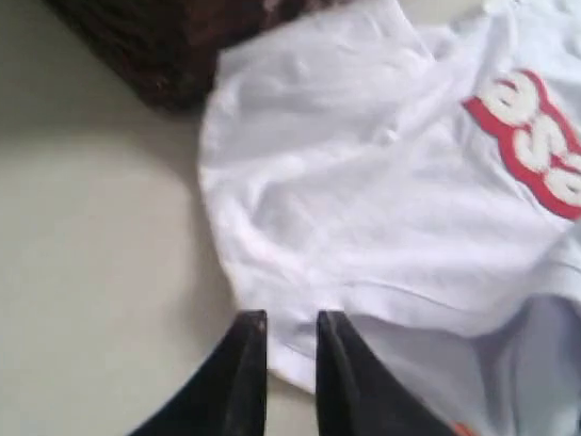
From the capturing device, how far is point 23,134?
0.31 metres

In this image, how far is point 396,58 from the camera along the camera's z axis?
12.79 inches

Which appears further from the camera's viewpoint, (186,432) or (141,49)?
(141,49)

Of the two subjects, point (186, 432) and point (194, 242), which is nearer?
point (186, 432)

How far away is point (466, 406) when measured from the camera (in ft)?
0.75

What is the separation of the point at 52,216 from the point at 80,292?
4.8 cm

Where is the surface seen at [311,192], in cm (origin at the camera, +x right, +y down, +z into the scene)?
(1.2, -1.5, 30.5)

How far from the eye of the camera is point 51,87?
12.92 inches

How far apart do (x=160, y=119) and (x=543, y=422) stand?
25.8 cm

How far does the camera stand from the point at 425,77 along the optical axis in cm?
34.3

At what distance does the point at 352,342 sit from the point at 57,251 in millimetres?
213

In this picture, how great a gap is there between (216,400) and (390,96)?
277mm

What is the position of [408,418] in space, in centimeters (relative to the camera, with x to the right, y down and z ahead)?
(1.7, 2.8, 7.6)

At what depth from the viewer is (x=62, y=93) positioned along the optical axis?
327 millimetres

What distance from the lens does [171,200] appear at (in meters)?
0.29

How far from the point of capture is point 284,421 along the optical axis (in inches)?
9.35

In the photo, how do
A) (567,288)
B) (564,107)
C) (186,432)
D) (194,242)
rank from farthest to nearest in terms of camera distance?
(564,107) > (194,242) > (567,288) > (186,432)

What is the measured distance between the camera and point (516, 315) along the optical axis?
24.8cm

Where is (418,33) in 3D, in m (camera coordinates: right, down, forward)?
(0.089, -0.128, 0.365)

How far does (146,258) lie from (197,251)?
1.03 inches

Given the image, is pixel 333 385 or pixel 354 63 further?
pixel 354 63

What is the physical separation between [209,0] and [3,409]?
21.1cm

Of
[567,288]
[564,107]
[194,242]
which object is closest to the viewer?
[567,288]
